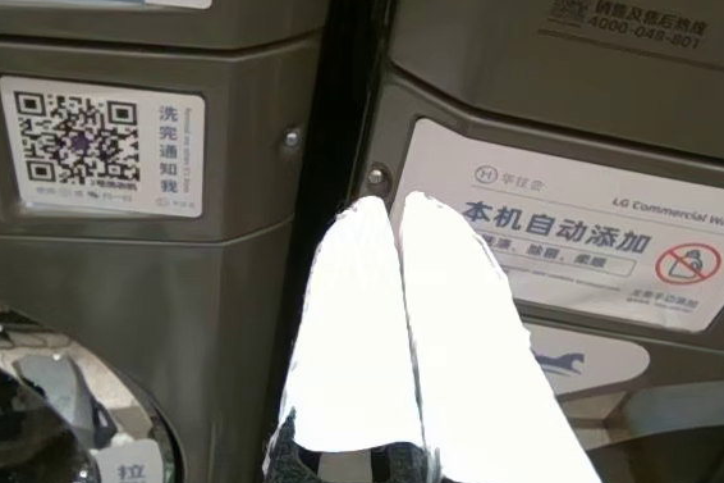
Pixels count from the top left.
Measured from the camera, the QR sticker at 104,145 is 440 millimeters away.
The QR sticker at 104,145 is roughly 102 millimeters across.
